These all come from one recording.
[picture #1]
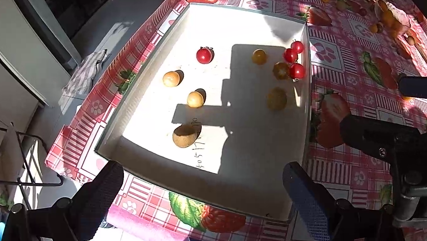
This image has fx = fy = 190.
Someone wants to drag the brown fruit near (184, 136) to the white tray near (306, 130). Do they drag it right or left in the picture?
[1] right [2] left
1
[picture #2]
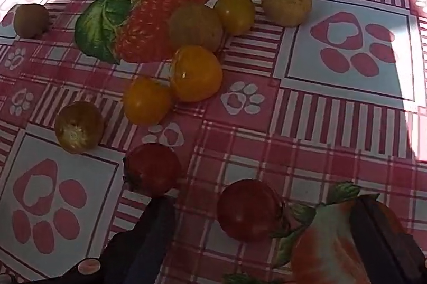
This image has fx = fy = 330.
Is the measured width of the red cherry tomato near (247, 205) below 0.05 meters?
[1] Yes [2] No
1
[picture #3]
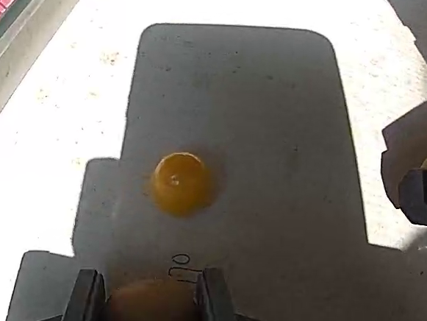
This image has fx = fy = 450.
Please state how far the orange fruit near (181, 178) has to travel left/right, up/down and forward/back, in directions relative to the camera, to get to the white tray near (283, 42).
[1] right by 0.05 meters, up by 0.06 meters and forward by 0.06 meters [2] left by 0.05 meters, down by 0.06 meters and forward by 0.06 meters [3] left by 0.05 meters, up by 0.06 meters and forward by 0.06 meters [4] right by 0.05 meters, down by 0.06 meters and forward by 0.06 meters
1
